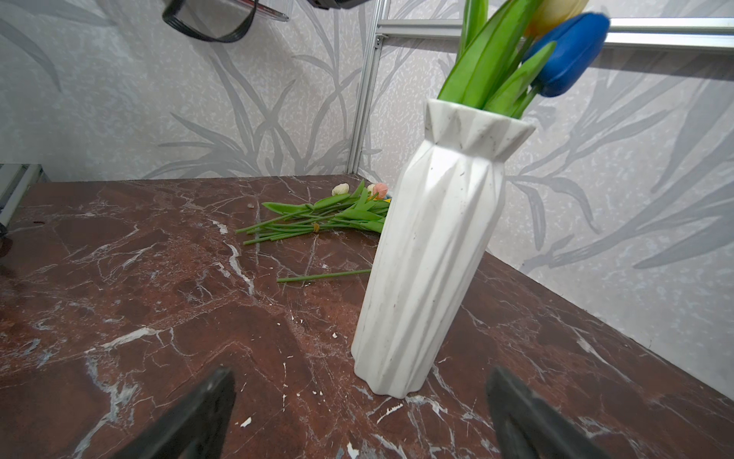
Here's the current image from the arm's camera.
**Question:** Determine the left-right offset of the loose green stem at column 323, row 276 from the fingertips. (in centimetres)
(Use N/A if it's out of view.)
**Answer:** 4.6 cm to the left

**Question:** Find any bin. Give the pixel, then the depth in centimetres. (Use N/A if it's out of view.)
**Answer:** N/A

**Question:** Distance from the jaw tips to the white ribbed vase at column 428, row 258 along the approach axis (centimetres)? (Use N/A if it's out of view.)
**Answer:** About 9.3 cm

